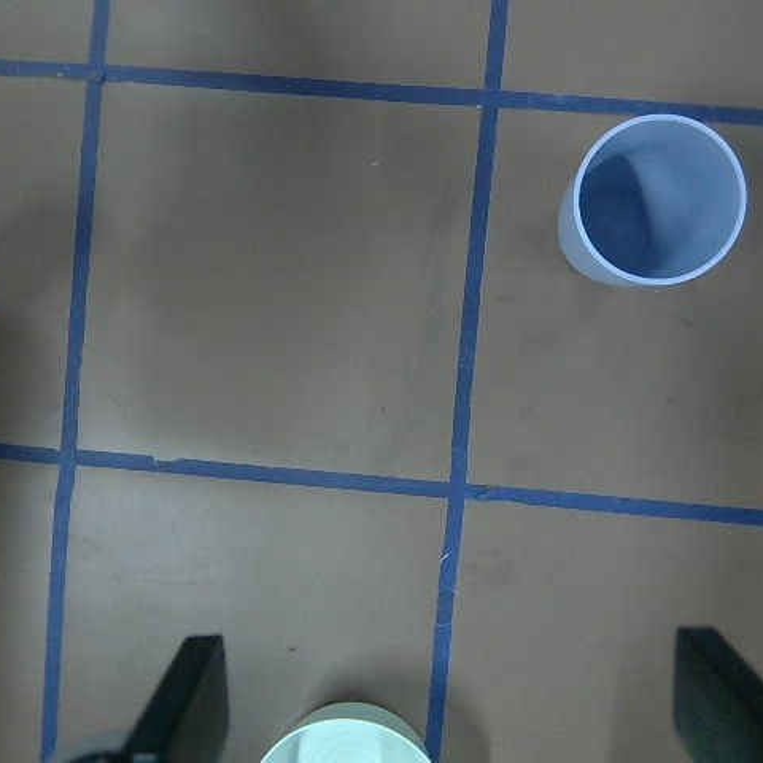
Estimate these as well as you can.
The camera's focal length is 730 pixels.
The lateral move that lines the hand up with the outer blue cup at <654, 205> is one hundred thirty-nine millimetres to the right.
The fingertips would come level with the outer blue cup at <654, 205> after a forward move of two hundred seventy-seven millimetres.
